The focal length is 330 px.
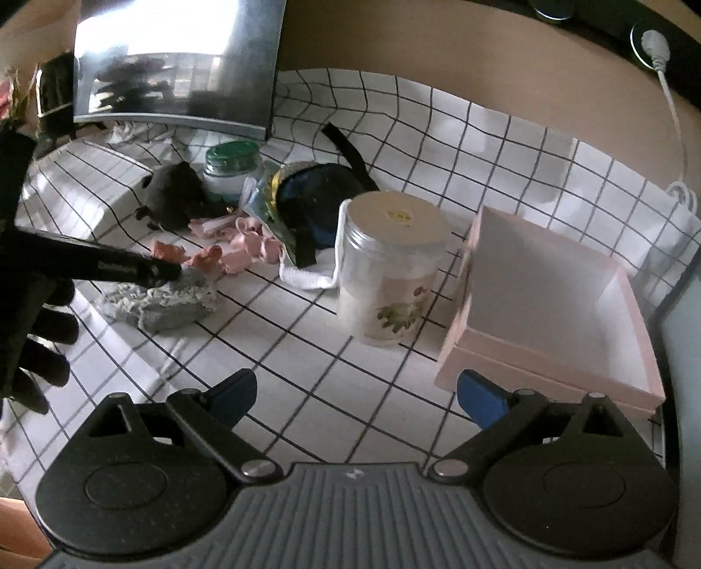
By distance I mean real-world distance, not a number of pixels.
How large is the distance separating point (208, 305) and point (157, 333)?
0.054 meters

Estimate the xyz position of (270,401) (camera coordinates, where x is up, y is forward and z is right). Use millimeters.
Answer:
(-74, 216, -62)

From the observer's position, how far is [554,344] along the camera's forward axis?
284mm

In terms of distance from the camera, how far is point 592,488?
0.041 meters

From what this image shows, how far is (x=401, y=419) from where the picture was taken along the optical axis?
0.218 m

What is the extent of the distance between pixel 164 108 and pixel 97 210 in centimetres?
21.4

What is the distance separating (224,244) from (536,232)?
0.349 metres

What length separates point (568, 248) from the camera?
1.038 ft

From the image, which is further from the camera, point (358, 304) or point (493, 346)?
point (358, 304)

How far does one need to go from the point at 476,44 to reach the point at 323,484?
43.9 cm

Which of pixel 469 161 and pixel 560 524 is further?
pixel 469 161

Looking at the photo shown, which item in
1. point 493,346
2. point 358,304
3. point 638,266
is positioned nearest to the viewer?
point 493,346

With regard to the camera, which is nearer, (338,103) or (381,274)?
(381,274)

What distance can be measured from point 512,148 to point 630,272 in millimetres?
217

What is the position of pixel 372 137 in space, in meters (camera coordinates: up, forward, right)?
(0.203, 0.381, 0.018)

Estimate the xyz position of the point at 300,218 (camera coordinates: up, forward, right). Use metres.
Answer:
(0.077, 0.311, -0.057)

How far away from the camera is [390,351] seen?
260 millimetres

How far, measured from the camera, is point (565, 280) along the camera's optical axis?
13.27 inches

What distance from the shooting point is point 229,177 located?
32.8cm

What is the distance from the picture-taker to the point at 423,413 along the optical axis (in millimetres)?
222

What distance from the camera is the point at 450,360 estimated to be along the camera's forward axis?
21.4 centimetres

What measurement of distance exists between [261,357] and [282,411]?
49mm

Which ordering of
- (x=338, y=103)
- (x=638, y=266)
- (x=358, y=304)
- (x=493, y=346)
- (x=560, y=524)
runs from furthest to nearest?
(x=338, y=103), (x=638, y=266), (x=358, y=304), (x=493, y=346), (x=560, y=524)
